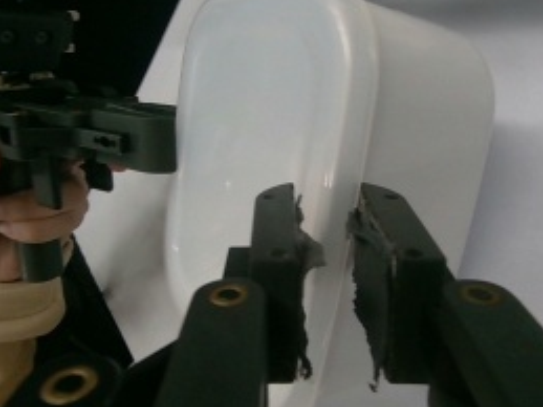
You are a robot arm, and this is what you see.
Q: What depth would a depth sensor at the camera report for point (227,185)? Answer in a sentence.
A: I'd estimate 0.172 m.
Q: What is the distance between the camera and point (151,229)? Tell me briefly.
A: 0.380 m.
Q: So which is further, point (126,160) or point (261,152)? Answer in a sentence.
A: I'd go with point (126,160).
Q: What's the camera's distance to point (426,200)? Tell me briefly.
A: Roughly 0.135 m from the viewpoint.
Q: does point (529,288) exceed 0.2 m in distance from the camera
A: no
Q: Find the distance between point (242,177) and the camera. Tell me briefly.
A: About 0.163 m.
